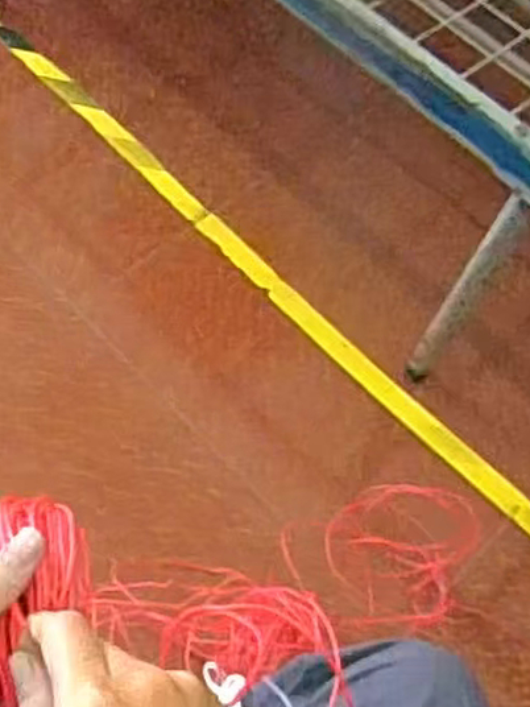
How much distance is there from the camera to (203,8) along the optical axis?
1.554 m

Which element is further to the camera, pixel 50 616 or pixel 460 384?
pixel 460 384

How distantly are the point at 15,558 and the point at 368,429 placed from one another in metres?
0.958

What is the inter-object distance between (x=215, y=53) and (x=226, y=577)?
91.5cm

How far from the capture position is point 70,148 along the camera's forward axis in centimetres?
140.2

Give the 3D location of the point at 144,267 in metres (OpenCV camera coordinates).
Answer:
(-0.176, -0.126, 1.302)

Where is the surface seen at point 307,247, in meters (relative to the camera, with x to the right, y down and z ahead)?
(0.067, -0.169, 1.441)

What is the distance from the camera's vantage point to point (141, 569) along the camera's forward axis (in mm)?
1046

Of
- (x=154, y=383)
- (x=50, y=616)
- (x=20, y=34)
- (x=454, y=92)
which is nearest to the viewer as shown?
(x=50, y=616)

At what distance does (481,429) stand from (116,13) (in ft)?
3.113

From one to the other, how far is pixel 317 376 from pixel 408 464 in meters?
0.172

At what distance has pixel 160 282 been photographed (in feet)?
4.248

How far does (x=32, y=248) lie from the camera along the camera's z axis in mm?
1298

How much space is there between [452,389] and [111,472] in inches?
18.96

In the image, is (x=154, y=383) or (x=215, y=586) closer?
(x=215, y=586)

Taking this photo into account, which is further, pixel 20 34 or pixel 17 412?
pixel 20 34

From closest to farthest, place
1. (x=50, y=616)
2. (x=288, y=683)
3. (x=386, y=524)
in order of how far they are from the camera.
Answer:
(x=50, y=616), (x=288, y=683), (x=386, y=524)

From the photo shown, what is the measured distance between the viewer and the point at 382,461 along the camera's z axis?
49.60 inches

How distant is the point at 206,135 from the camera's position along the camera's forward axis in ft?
4.977

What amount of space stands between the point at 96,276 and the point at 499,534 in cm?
64.7

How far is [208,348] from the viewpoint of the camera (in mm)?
1267

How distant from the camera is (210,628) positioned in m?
0.957

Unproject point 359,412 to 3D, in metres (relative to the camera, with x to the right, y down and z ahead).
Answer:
(0.129, 0.081, 1.268)
